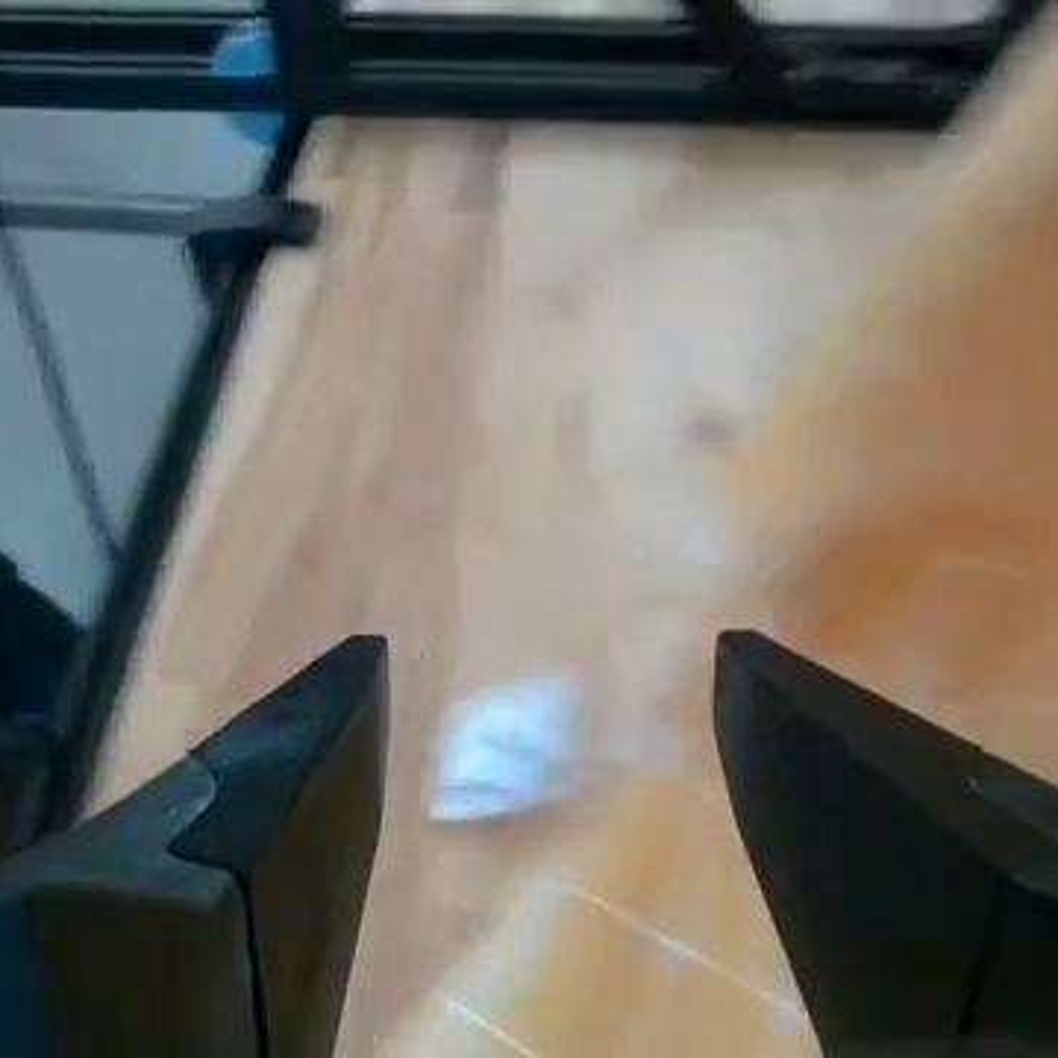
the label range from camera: 274 millimeters
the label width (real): 40 millimeters
